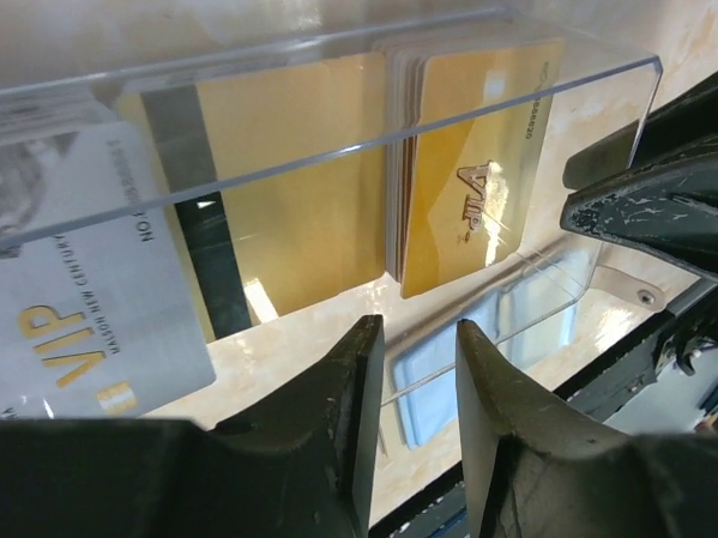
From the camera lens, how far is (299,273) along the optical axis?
184 mm

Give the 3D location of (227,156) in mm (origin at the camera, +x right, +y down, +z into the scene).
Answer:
(-36, -31, 146)

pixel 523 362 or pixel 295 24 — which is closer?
pixel 295 24

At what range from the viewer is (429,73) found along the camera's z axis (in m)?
0.144

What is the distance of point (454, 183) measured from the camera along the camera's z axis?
16.9 centimetres

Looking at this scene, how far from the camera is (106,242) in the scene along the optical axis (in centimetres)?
12.4

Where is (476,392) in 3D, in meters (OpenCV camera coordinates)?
(0.021, 0.022, 0.092)

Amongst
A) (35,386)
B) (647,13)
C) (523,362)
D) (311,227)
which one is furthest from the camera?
(523,362)

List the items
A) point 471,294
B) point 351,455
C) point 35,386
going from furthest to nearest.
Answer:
point 471,294 > point 35,386 > point 351,455

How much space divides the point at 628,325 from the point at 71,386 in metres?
0.425

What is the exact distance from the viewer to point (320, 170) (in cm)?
16.3

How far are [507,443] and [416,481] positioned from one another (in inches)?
13.33

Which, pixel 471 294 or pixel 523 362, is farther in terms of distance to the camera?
pixel 523 362

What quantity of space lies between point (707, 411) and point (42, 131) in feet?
3.400

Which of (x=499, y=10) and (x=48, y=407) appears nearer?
(x=48, y=407)

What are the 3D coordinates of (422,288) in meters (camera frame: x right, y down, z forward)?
(0.024, 0.007, 0.194)

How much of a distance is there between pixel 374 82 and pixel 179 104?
54 mm

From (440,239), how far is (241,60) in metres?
0.086

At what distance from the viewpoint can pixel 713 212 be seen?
144 mm

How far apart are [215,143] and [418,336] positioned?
15.5 centimetres

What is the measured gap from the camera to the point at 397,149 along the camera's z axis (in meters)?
0.162

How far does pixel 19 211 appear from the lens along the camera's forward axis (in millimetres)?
111

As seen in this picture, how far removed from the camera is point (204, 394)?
0.211 m
